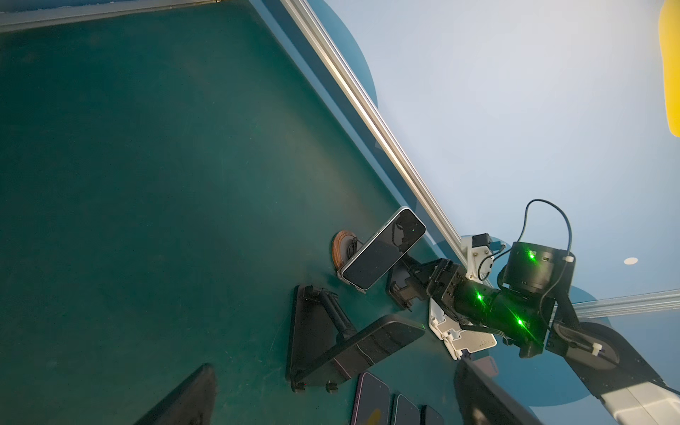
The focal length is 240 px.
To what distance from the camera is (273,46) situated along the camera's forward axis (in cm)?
45.9

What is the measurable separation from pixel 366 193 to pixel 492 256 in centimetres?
26.2

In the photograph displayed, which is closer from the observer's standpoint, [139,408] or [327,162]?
[139,408]

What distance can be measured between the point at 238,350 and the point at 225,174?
0.194 m

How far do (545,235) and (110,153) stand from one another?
849 millimetres

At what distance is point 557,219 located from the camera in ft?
1.879

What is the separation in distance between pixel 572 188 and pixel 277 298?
651mm

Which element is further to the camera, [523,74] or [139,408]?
[523,74]

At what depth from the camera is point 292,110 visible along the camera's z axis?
0.438m

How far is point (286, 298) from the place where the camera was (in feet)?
1.009

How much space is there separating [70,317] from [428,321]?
0.573m

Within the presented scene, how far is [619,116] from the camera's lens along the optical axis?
1.387ft

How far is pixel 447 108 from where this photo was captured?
48.7cm

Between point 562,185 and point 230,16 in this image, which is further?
point 562,185

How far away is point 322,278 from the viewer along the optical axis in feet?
1.185

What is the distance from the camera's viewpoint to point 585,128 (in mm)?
447

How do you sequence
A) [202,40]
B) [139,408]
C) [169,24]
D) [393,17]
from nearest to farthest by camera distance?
1. [139,408]
2. [169,24]
3. [202,40]
4. [393,17]

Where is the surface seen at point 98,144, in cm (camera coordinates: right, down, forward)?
(-21.9, -6.9, 21.8)

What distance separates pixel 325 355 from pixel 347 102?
0.463 meters

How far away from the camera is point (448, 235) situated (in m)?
0.638

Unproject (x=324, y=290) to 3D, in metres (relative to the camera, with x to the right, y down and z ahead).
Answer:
(-0.016, 0.083, 0.317)

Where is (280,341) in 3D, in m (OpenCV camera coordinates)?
(-0.067, 0.130, 0.283)

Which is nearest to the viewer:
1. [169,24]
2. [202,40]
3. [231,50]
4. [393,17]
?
[169,24]
